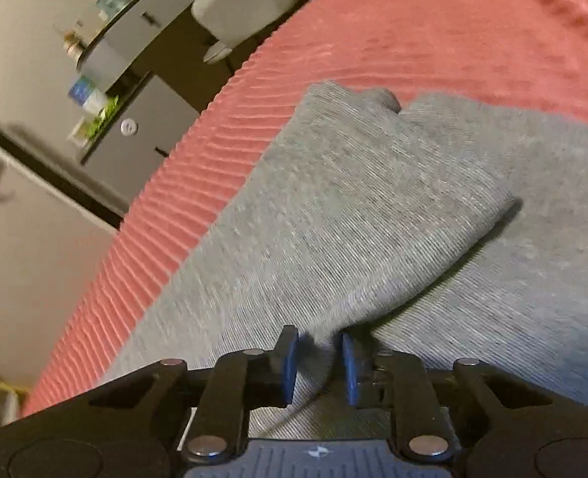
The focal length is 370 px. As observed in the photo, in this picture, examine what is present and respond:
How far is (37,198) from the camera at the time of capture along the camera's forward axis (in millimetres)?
1418

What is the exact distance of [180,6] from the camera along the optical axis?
1.105 m

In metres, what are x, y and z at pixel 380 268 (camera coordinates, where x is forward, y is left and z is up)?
(0.120, -0.028, -0.010)

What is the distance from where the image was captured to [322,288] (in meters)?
0.130

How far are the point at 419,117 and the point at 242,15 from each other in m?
1.120

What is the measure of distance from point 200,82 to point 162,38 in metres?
0.227

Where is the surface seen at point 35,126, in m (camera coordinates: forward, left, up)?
(1.251, 1.083, 0.473)

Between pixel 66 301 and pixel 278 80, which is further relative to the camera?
pixel 66 301

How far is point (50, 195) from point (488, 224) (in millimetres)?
1793

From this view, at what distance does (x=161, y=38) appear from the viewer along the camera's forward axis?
1141mm

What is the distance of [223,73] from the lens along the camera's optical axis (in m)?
1.320

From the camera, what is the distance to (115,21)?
1023mm

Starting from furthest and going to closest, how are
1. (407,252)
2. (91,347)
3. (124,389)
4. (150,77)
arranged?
1. (150,77)
2. (91,347)
3. (407,252)
4. (124,389)

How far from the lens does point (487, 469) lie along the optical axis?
0.150 feet

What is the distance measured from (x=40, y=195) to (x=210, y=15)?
1.086 metres

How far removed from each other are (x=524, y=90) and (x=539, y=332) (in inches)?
4.71

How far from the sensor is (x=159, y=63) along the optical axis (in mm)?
1180

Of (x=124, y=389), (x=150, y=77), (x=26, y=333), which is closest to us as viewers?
(x=124, y=389)

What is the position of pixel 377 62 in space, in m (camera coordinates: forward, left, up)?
(0.247, -0.059, 0.129)

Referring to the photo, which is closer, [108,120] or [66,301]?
[108,120]

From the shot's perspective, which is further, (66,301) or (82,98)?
(66,301)

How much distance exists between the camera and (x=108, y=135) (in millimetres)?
1127

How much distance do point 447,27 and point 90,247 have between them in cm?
177.0
